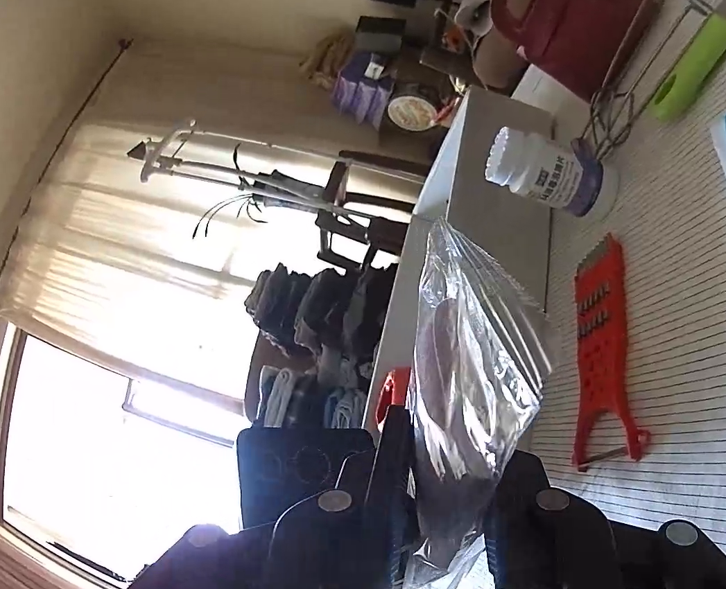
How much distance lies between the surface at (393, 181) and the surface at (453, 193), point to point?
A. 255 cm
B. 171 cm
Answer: B. 171 cm
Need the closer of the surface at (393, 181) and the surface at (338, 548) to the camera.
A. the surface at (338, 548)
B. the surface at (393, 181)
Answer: A. the surface at (338, 548)
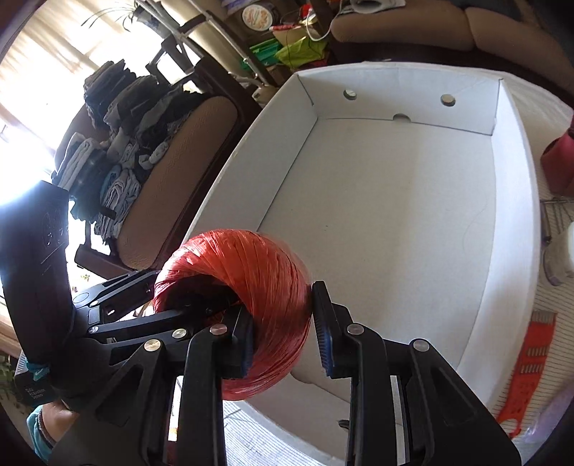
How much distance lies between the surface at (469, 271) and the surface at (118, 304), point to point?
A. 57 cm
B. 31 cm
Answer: B. 31 cm
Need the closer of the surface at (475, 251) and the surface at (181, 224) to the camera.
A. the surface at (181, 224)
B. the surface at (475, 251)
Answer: B. the surface at (475, 251)
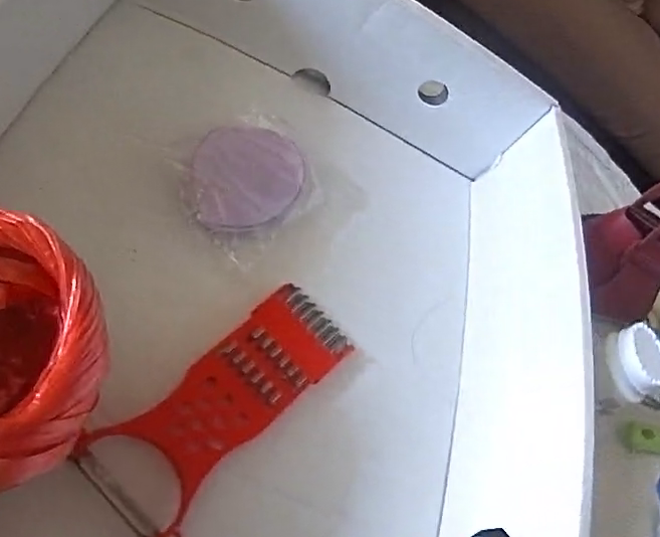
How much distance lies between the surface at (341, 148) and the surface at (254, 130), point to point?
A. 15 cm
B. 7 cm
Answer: B. 7 cm
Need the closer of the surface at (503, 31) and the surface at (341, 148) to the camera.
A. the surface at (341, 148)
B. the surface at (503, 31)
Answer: A. the surface at (341, 148)
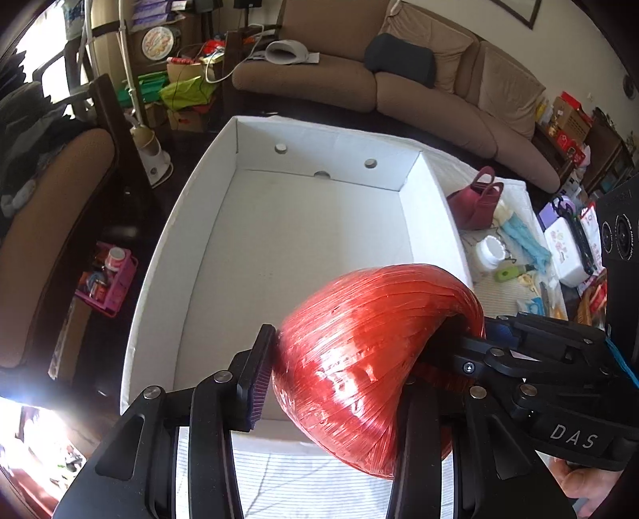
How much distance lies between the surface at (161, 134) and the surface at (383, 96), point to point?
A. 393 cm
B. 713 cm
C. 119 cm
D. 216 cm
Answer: C. 119 cm
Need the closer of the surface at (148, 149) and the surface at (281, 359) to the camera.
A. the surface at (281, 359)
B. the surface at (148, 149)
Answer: A. the surface at (281, 359)
